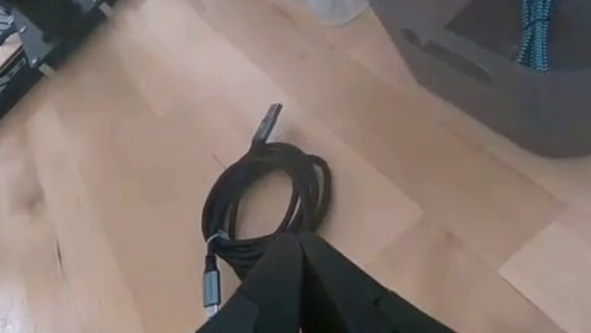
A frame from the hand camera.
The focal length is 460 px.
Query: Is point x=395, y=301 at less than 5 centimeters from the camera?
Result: No
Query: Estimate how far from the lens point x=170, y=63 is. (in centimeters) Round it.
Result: Roughly 44 centimeters.
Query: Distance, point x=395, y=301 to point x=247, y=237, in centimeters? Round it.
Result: 24 centimeters or so.
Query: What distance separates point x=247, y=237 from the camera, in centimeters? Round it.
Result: Maybe 30 centimeters.
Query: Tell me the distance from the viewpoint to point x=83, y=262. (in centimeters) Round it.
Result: 36 centimeters.
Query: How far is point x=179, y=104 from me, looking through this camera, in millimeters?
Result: Depth: 404 millimeters.
